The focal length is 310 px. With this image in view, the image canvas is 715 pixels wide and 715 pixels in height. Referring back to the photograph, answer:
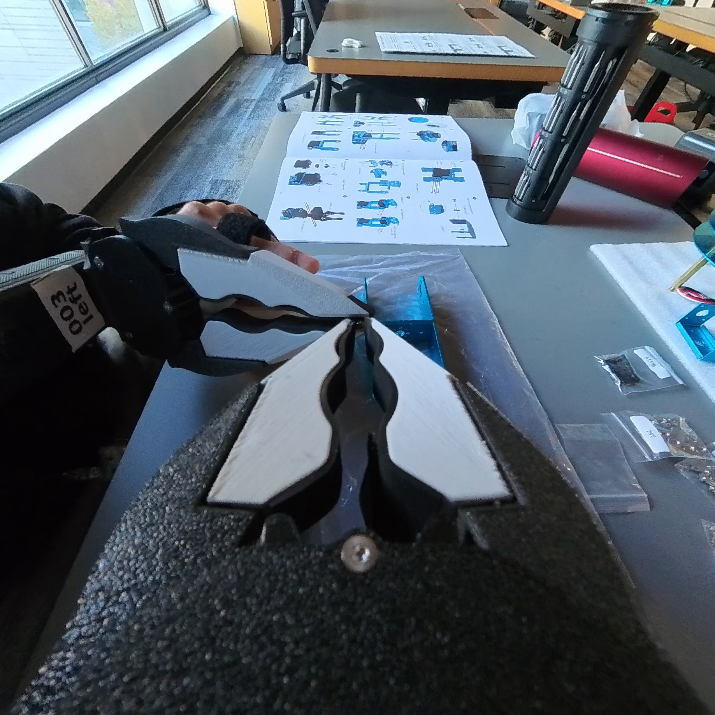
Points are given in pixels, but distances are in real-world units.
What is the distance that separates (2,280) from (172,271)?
0.066 m

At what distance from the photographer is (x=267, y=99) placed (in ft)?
9.320

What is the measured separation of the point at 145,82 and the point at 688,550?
3.144 meters

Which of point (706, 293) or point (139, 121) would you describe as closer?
point (706, 293)

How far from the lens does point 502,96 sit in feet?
3.013

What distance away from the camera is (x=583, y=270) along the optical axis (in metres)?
0.336

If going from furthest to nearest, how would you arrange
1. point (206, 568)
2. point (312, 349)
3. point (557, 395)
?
point (557, 395)
point (312, 349)
point (206, 568)

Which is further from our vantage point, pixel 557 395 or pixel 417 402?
pixel 557 395

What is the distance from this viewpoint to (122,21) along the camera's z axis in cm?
226.9

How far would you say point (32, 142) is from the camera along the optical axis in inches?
58.14

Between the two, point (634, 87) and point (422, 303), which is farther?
point (634, 87)

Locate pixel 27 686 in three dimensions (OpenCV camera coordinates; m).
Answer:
(-0.156, 0.155, 0.154)

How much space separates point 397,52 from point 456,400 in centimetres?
117.3

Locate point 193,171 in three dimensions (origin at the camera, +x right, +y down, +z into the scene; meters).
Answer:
(-1.053, -1.201, 2.031)

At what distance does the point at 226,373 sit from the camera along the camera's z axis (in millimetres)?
193

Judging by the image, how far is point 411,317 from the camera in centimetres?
29.4

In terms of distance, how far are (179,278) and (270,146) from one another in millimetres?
454

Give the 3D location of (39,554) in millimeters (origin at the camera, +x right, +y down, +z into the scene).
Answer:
(-197, 122, 200)

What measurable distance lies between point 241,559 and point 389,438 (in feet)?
0.128

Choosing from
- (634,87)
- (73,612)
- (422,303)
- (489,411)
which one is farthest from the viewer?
(634,87)

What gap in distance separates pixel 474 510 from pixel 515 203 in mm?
431

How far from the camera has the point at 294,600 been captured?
4.7 cm

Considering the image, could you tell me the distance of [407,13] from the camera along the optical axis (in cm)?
124.8
